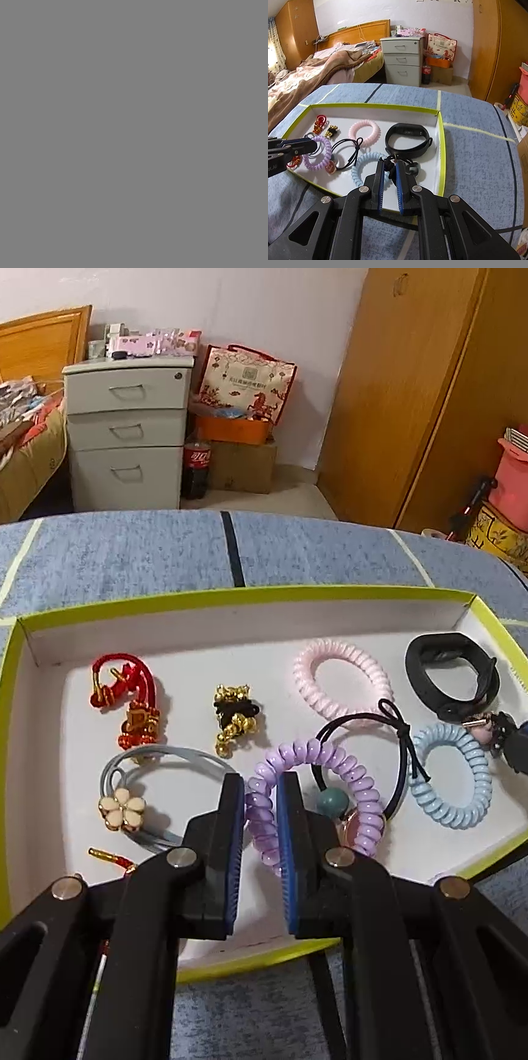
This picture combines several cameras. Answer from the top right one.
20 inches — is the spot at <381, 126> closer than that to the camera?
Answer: Yep
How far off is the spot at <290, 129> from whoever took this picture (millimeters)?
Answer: Somewhere near 181 millimeters.
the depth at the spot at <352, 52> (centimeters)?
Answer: The depth is 106.5 centimeters.
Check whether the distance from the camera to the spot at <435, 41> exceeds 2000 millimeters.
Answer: Nope
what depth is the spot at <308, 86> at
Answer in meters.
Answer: Depth: 0.566 meters.
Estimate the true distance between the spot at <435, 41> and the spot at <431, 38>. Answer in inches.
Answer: Around 2.1 inches, point to point.
